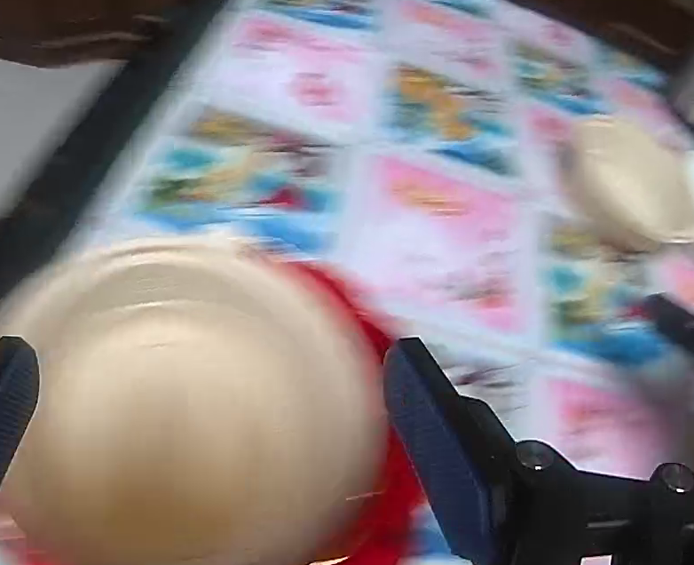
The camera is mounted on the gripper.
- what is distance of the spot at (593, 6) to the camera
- 48.9 in
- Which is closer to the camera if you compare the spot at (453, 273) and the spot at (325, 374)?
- the spot at (325, 374)
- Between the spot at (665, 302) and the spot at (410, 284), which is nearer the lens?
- the spot at (665, 302)
